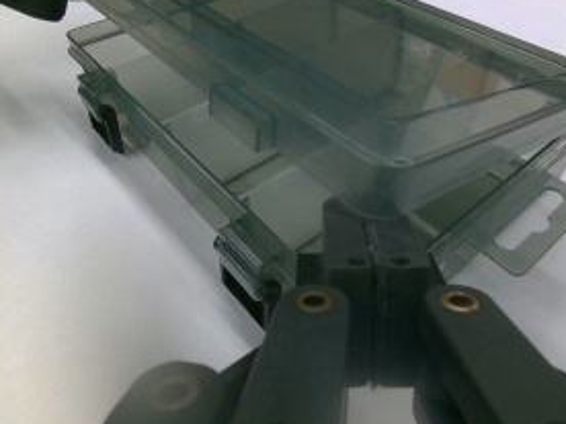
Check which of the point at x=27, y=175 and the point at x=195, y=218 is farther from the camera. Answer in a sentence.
Between the point at x=27, y=175 and the point at x=195, y=218, the one lying at greater depth is the point at x=27, y=175.
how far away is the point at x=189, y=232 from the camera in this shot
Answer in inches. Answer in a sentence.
The point at x=189, y=232 is at a depth of 7.1 inches.
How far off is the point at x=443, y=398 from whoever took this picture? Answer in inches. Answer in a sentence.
In camera coordinates, the point at x=443, y=398 has a depth of 2.5 inches.
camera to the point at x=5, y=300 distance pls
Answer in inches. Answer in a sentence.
The z-distance from the camera to the point at x=5, y=300 is 6.6 inches.
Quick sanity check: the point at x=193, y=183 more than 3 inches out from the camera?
yep
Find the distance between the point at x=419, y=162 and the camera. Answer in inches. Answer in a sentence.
The distance from the camera to the point at x=419, y=162 is 3.0 inches.
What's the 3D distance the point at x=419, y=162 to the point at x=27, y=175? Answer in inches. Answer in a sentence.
The 3D distance between the point at x=419, y=162 and the point at x=27, y=175 comes to 7.8 inches.
